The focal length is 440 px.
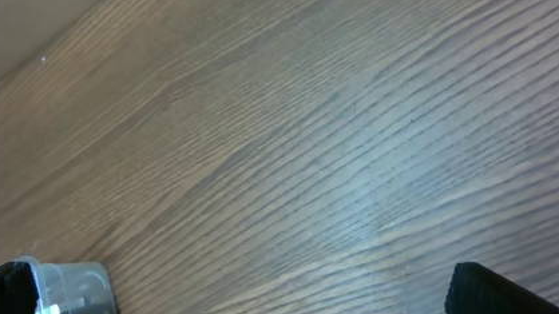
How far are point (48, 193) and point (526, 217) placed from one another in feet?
1.56

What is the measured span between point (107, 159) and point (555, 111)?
0.42 meters

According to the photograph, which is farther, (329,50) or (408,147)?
(329,50)

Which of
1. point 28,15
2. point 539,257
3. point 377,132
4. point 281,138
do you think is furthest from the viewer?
point 28,15

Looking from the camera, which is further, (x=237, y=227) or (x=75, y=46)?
(x=75, y=46)

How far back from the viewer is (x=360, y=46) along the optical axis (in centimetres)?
39.1

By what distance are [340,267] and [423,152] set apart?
117 millimetres

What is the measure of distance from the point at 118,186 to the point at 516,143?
0.37m

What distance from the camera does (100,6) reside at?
49.8cm

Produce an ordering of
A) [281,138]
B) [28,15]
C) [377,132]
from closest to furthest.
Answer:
[377,132] < [281,138] < [28,15]

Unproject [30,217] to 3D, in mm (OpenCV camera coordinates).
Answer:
(-297, 72, 494)

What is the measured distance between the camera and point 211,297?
40.9 centimetres

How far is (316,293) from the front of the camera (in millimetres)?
379

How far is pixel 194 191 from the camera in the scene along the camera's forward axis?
1.403 feet

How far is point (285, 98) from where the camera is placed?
40.8cm

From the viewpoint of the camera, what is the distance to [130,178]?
17.88 inches

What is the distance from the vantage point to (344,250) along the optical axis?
375mm

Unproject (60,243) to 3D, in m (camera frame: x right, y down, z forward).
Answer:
(-0.247, 0.099, 0.474)

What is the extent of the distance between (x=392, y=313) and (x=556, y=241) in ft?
0.42

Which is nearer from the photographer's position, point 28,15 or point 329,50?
point 329,50

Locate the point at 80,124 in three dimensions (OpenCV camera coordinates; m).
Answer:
(-0.232, -0.037, 0.485)

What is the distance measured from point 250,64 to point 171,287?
9.13 inches

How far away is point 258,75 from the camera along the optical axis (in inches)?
16.52
